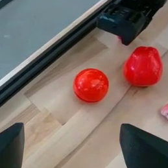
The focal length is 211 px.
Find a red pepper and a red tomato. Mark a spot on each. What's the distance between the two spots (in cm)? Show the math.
Red pepper: at (143, 67), depth ≈ 31.0 cm
Red tomato: at (91, 85), depth ≈ 31.4 cm
Gap in the image plane ≈ 8.1 cm
Depth gap = 31.4 - 31.0 = 0.4 cm
Distance = √(gap in the image plane² + depth gap²) = √(8.1² + 0.4²) = 8.1 cm
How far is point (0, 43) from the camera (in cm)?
148.8
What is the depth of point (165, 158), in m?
0.070
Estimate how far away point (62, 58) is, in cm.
38.4
